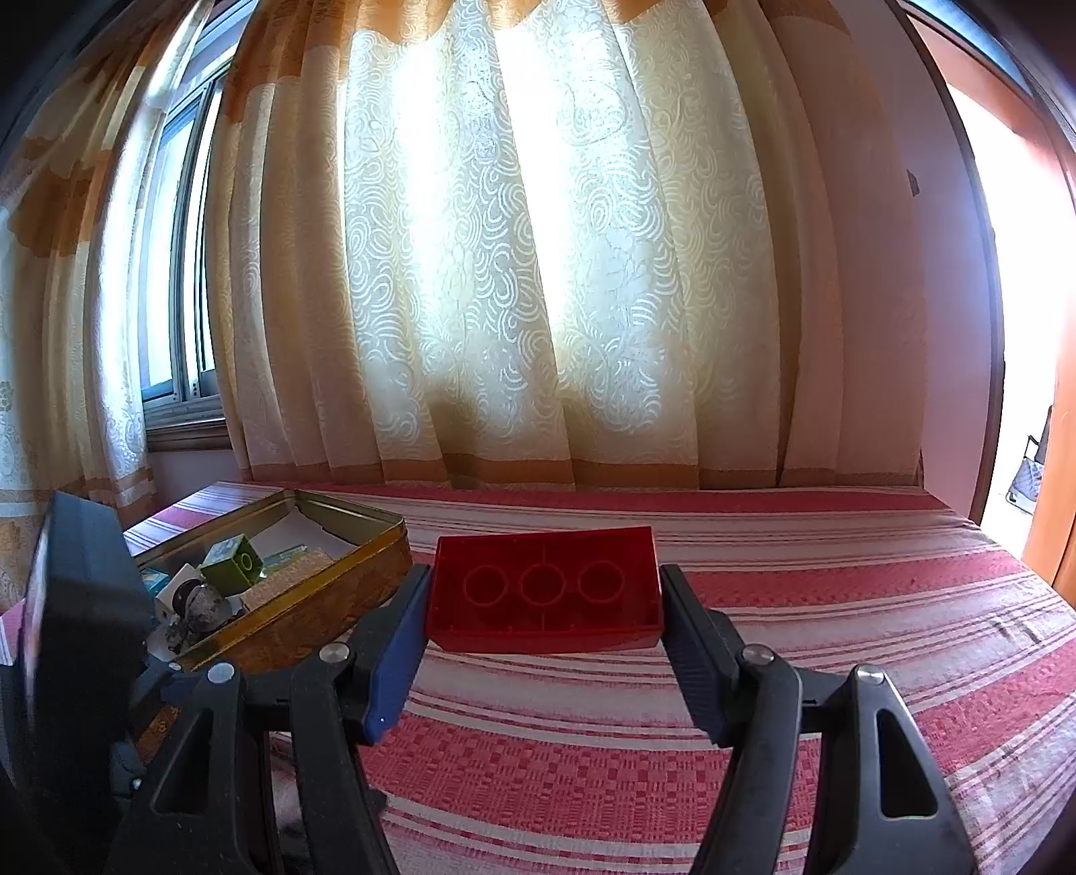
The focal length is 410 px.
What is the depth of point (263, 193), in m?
0.401
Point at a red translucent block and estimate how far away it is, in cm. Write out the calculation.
Position in the image: (543, 590)
Opposite edges: (540, 532), (546, 653)
Size in pixels = √((546 - 540)² + (653 - 532)²) = 121 px
Real size ≈ 3.3 cm
Distance = focal length · real size / size in pixels = 410 · 3.3 / 121 = 11.2 cm
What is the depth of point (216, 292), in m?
0.482
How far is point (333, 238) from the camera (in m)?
0.422
